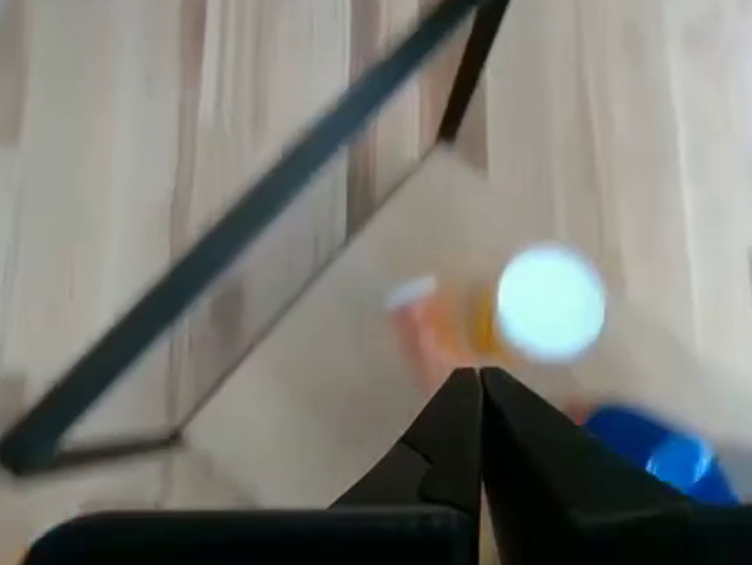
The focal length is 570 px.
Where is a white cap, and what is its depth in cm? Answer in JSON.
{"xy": [551, 298], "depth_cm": 22.9}
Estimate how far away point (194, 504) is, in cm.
29.1
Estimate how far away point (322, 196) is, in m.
0.332
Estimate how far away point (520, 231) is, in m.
0.348
